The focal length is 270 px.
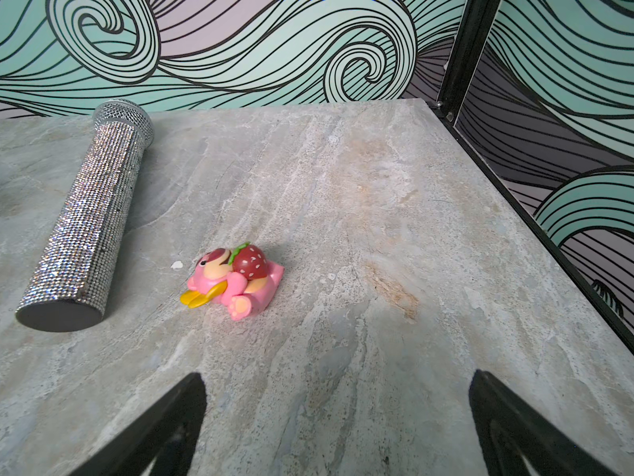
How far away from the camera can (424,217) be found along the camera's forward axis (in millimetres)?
257

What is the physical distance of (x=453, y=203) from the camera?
273 mm

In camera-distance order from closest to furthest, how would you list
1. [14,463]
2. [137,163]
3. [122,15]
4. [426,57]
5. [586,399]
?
1. [14,463]
2. [586,399]
3. [137,163]
4. [122,15]
5. [426,57]

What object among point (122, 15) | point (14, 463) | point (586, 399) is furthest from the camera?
point (122, 15)

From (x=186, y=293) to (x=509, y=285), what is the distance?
24.7 centimetres

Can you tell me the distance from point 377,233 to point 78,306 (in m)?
0.219

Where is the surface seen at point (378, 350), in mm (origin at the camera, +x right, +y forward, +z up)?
(41, 177, -70)

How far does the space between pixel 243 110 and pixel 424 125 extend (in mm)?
260

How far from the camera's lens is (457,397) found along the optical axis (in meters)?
0.162

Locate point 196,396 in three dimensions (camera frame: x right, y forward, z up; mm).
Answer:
(-41, 93, -50)

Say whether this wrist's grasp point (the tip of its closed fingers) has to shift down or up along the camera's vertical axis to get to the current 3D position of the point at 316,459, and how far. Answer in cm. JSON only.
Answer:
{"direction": "down", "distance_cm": 5.9}

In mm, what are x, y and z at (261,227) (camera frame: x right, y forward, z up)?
(-49, 240, 9)

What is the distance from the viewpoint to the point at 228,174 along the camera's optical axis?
11.26 inches

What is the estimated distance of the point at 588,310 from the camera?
0.656 ft

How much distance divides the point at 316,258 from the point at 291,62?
11.85 inches

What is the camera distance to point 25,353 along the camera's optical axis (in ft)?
0.560

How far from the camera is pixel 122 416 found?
0.152m

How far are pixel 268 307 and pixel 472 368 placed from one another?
14.3 centimetres

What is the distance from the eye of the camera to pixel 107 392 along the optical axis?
0.158 m

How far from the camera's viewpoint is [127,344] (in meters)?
0.175

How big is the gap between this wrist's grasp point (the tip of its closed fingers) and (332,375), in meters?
0.078

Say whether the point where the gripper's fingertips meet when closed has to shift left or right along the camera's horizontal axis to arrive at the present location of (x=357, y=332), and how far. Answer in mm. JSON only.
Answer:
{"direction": "right", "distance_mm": 24}

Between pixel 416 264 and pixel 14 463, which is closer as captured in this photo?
pixel 14 463

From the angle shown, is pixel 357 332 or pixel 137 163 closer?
pixel 357 332

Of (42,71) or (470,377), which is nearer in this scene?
(470,377)

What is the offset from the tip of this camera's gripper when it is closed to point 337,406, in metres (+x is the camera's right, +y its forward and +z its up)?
(0.007, 0.062, -0.042)

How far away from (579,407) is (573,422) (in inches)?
0.44
